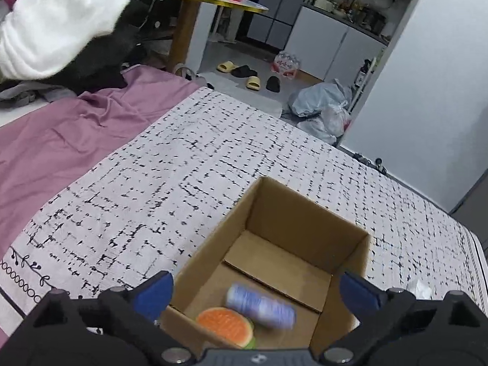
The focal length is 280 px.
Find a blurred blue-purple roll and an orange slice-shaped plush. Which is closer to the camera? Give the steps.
Blurred blue-purple roll: at (261, 307), depth ~ 27.9 cm
Orange slice-shaped plush: at (223, 325), depth ~ 25.3 cm
Compare the depths: 25.3 < 27.9
Closer: orange slice-shaped plush
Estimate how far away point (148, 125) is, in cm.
52.3
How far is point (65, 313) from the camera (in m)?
0.07
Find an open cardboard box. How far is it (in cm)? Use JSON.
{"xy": [261, 213], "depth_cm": 36.5}
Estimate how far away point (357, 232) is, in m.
0.32
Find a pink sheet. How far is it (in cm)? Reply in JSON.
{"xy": [38, 153], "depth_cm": 36.7}
